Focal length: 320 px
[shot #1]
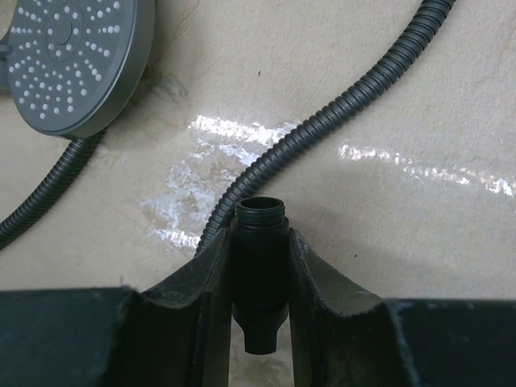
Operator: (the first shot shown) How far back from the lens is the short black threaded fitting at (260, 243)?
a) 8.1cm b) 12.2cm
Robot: b) 12.2cm
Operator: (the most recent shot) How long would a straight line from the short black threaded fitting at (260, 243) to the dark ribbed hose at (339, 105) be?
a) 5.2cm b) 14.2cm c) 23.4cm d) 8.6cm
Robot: d) 8.6cm
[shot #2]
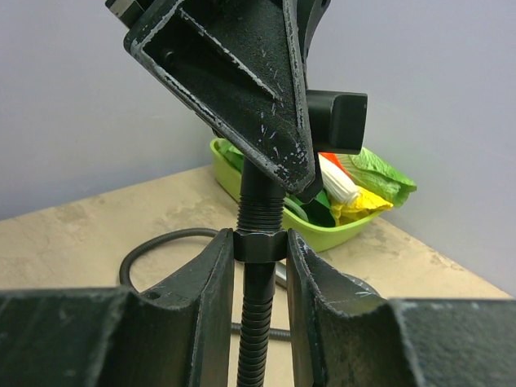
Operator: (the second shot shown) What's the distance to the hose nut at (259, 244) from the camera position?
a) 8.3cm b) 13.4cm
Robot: b) 13.4cm
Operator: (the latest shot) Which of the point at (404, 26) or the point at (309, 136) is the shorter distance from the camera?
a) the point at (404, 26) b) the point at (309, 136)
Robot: b) the point at (309, 136)
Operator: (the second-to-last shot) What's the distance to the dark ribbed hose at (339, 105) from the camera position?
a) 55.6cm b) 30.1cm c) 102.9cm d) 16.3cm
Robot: d) 16.3cm
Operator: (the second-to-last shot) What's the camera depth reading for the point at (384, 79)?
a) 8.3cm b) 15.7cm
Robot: b) 15.7cm
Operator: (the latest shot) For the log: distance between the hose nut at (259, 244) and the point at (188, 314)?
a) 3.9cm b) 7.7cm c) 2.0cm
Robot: b) 7.7cm
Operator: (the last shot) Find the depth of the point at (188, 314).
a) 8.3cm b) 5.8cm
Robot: b) 5.8cm
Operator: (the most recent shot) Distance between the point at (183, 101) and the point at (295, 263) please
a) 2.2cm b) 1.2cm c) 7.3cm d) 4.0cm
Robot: c) 7.3cm
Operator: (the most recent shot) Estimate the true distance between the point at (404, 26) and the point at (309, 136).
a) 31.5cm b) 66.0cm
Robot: b) 66.0cm
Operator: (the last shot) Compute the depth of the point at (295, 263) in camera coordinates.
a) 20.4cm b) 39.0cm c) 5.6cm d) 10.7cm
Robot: d) 10.7cm
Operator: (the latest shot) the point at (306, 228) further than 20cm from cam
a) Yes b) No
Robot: a) Yes
